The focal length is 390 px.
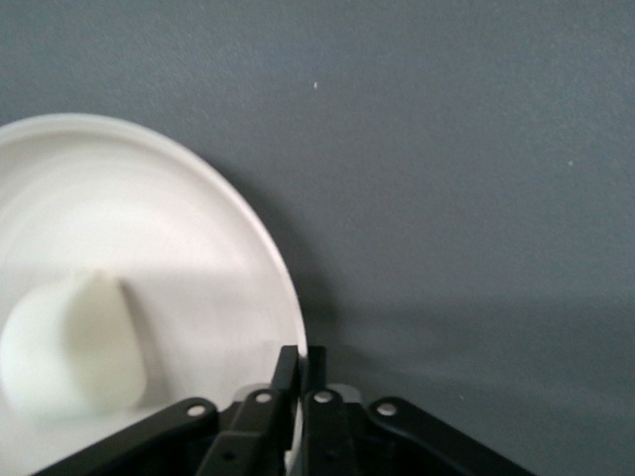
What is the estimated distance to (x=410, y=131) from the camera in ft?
0.54

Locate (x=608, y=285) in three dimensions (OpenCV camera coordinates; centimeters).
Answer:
(12.1, 1.9, 16.0)

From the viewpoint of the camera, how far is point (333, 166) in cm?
17.1

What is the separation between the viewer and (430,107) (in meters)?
0.16

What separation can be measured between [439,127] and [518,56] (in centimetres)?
4.1

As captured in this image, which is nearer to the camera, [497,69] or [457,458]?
[457,458]

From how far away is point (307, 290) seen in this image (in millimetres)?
179

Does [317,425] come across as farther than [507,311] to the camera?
No

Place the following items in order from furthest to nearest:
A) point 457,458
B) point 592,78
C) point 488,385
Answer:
1. point 488,385
2. point 592,78
3. point 457,458

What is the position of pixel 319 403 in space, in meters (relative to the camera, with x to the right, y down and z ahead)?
(0.000, 0.049, 0.115)

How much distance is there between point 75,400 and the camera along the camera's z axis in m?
0.17

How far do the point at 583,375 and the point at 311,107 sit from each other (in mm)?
167

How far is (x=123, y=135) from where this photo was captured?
0.540ft

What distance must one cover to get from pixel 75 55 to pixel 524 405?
0.871 ft

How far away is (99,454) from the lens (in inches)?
3.65

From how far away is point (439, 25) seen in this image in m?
0.16

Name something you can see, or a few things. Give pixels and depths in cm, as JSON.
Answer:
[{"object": "bun", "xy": [72, 343], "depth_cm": 17.3}]

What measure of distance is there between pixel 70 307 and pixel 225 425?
0.11 meters
